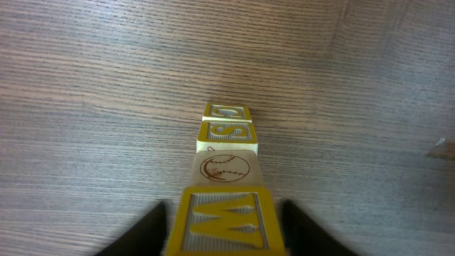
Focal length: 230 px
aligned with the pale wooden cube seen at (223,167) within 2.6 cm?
Yes.
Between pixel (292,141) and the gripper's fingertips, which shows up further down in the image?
The gripper's fingertips.
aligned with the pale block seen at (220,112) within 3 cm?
Yes.
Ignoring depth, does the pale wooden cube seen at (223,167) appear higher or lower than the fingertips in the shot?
Higher.
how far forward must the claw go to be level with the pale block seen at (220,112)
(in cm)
6.6 cm.
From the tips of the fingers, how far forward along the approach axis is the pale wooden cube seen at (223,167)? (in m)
0.008 m.
